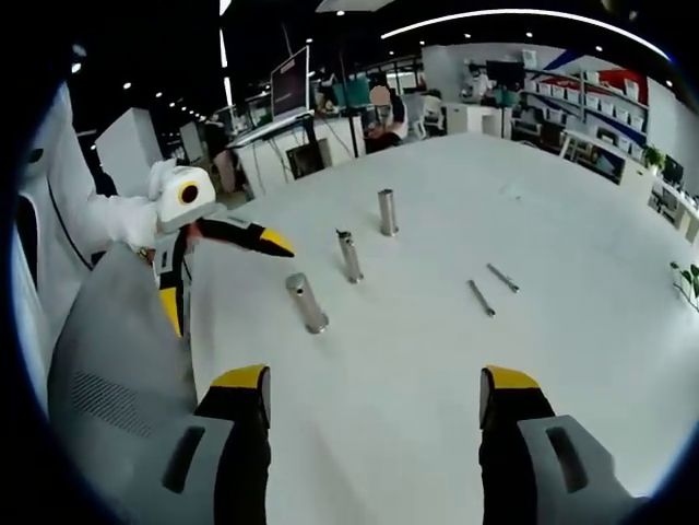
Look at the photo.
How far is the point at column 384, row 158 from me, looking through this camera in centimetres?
63.4 cm
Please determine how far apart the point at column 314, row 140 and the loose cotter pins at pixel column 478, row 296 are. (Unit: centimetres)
88.9 cm
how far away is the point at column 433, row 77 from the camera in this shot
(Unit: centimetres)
377.4 cm
